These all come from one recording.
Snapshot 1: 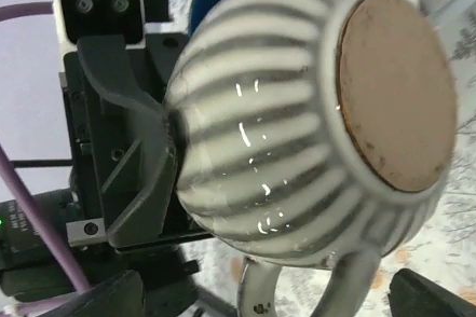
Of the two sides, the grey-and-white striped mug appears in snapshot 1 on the right.
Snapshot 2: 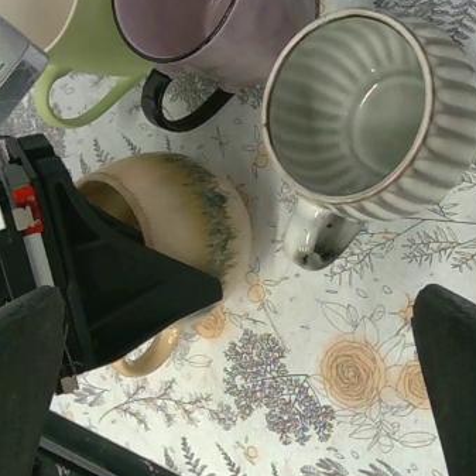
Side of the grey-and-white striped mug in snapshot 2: right.
